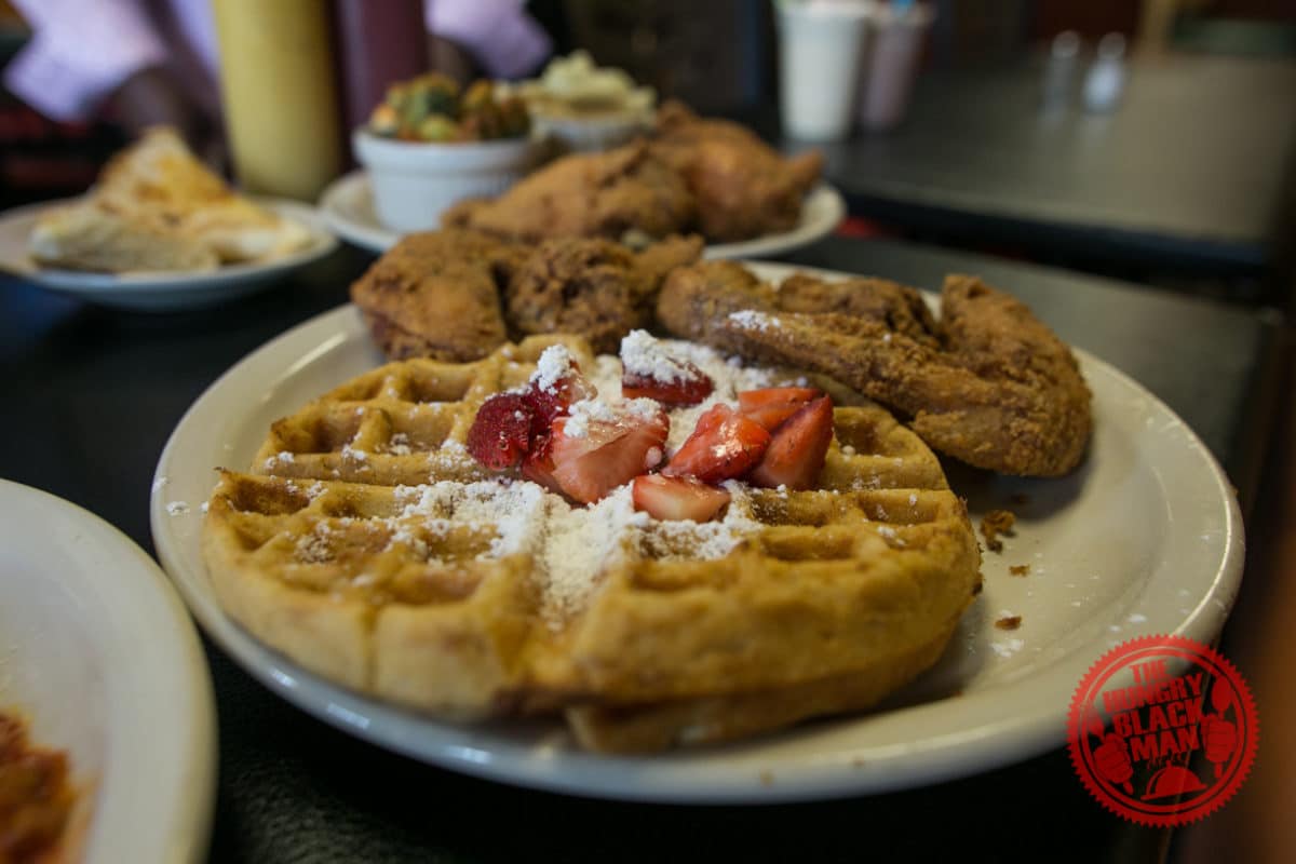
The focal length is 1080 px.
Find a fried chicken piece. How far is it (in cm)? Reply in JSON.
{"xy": [906, 372], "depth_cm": 30.9}
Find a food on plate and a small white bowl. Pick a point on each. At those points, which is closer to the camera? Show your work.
Food on plate: at (597, 548), depth ≈ 24.5 cm
Small white bowl: at (436, 174), depth ≈ 51.7 cm
Compare the depths: 24.5 < 51.7
Closer: food on plate
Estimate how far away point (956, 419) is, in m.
0.305
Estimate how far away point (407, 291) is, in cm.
37.3
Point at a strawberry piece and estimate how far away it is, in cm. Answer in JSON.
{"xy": [605, 453], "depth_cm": 26.5}
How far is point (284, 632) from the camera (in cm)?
21.8
